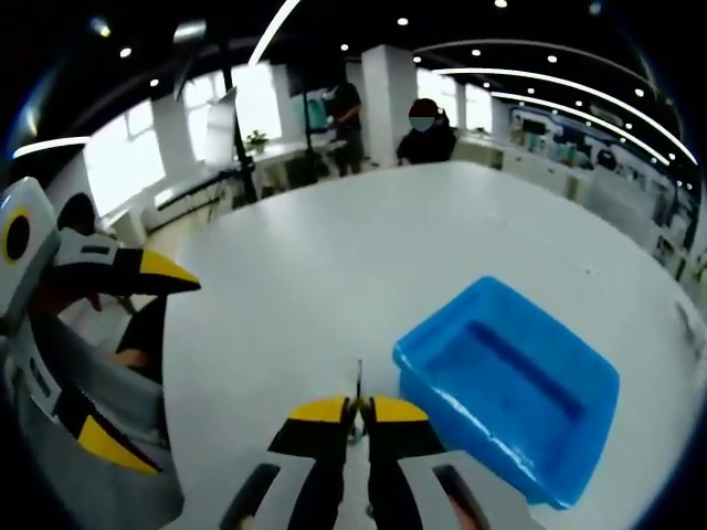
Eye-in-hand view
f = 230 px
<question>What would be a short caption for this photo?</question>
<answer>Robot grippers at a white table</answer>
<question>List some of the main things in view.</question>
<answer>Grippers, table, plastic bin, people, windows, ceiling lights</answer>
<question>Depth reading at the blue container at (442, 331)?</question>
<answer>6.9 in.</answer>
<question>The spot at pixel (235, 398) — depth?</question>
<answer>6.6 in.</answer>
<question>I need to know which of the spot at pixel (235, 269) and the spot at pixel (336, 154) is farther from the camera.</question>
<answer>The spot at pixel (336, 154).</answer>
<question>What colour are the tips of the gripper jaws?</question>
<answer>The tips of the gripper jaws are yellow.</answer>
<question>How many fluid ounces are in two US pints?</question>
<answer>There are 32 US fluid ounces in two US pints.</answer>
<question>For this image, is the spot at pixel (526, 201) less than 40 in away from the camera? (yes/no)</question>
<answer>Yes.</answer>
